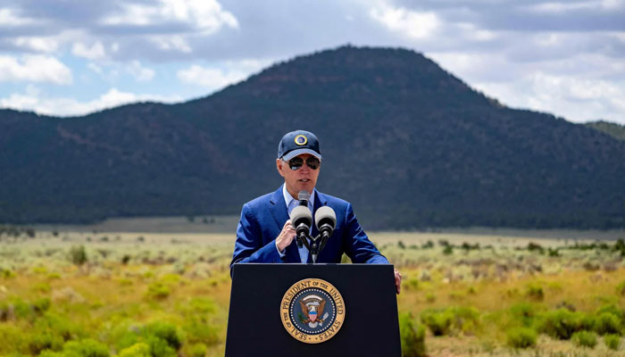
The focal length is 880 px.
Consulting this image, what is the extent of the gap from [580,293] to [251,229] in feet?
49.5

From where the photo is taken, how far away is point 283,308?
15.1ft

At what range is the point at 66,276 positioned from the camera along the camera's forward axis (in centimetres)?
2717

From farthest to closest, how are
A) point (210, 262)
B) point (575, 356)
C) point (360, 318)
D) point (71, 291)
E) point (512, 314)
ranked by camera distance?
1. point (210, 262)
2. point (71, 291)
3. point (512, 314)
4. point (575, 356)
5. point (360, 318)

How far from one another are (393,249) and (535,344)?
36.1 m

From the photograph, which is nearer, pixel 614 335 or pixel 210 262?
pixel 614 335

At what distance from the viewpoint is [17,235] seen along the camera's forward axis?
6994 cm

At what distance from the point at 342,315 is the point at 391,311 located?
0.86ft

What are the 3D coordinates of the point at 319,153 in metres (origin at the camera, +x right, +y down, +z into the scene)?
(0.04, -0.15, 5.18)

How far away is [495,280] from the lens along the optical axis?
79.4 ft

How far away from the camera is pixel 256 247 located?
5.36m

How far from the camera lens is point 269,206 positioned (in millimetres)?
5348

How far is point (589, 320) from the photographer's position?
44.2ft

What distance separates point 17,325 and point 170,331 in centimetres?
336

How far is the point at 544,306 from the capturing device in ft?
53.9

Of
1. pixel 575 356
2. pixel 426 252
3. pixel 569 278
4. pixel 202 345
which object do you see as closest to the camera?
pixel 575 356

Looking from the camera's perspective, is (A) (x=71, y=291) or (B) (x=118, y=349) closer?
(B) (x=118, y=349)

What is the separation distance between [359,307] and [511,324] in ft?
33.0

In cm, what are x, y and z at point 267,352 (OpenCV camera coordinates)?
(-24, 91, 460)

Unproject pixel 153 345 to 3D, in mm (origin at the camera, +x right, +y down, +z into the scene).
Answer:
(-2139, 2247, 11750)

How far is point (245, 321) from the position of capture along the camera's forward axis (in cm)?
464

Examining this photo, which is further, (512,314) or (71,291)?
(71,291)

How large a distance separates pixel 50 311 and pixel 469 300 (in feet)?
29.0
